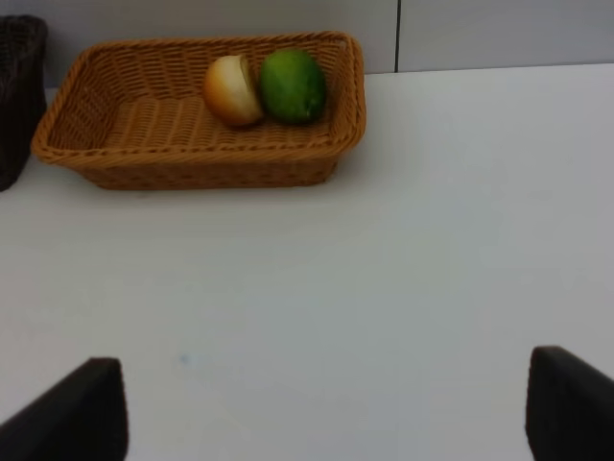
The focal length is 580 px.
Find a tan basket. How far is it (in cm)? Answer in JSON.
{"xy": [191, 163], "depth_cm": 46.3}
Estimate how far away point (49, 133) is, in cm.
49.1
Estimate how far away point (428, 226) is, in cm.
46.9
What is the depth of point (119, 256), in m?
0.472
